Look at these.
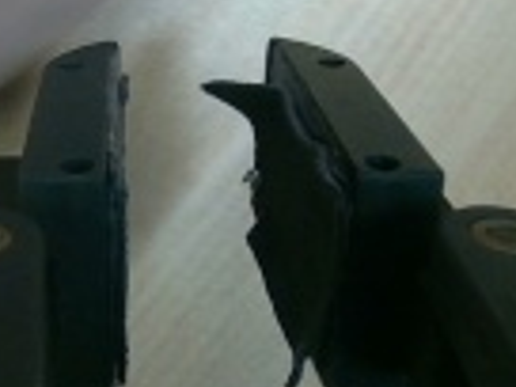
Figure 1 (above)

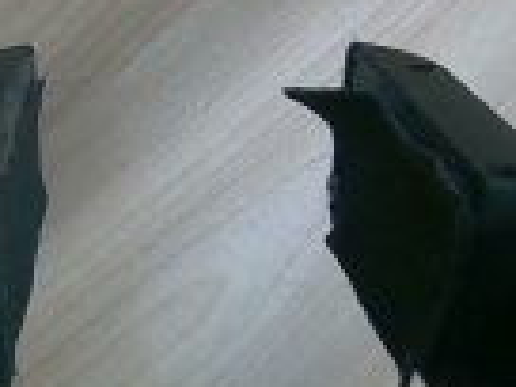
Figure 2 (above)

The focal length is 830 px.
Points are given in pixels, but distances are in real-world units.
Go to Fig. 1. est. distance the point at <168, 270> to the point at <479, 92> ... 6.0 cm
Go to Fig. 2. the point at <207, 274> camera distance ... 17.9 cm
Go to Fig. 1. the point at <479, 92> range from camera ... 14.3 cm
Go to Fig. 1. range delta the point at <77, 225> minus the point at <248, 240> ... -5.6 cm
